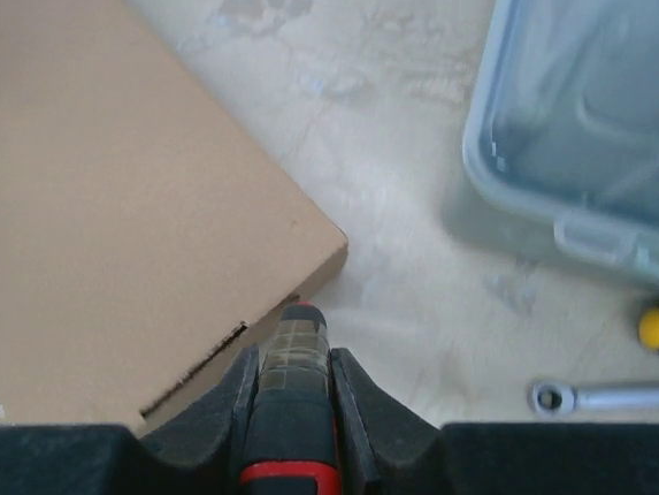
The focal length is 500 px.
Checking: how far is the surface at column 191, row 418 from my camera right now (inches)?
3.4 in.
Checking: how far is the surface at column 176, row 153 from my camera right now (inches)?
9.3 in.
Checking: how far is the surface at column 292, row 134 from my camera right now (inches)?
12.1 in.
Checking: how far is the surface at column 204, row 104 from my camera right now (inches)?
9.5 in.
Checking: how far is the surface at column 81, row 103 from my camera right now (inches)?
9.4 in.
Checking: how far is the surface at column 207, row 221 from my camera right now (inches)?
9.0 in.
